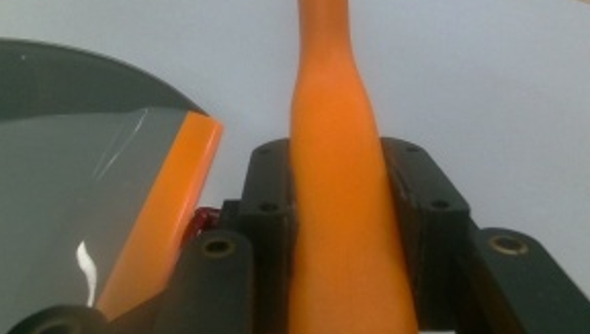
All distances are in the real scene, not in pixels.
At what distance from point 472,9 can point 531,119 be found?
4.40 inches

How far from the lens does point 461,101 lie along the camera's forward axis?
22.8 cm

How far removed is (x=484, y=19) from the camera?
0.288 meters

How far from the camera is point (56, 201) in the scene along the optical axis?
171 mm

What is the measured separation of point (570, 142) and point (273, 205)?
187 millimetres

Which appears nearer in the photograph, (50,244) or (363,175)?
(363,175)

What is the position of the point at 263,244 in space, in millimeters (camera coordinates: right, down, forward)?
(-6, 14, 80)

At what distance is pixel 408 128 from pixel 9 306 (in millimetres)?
170

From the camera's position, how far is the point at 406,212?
8.4 cm

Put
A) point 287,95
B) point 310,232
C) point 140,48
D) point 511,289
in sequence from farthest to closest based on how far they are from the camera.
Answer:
1. point 140,48
2. point 287,95
3. point 310,232
4. point 511,289

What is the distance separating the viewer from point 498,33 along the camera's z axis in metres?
0.275

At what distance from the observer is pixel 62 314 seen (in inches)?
2.43

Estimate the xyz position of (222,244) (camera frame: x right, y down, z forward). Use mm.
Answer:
(-12, 13, 75)

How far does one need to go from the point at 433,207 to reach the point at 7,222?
0.157 metres

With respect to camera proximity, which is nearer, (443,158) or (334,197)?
(334,197)

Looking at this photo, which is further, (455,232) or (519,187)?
(519,187)

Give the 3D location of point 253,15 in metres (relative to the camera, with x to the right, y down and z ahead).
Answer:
(-0.026, -0.095, 0.276)

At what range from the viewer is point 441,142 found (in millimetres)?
206

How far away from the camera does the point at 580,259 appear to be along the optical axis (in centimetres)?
16.7

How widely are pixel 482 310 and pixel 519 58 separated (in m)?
0.234

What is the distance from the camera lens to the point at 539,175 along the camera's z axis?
0.639 ft

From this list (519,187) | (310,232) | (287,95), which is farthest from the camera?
(287,95)

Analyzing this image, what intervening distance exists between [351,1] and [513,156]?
0.507 ft
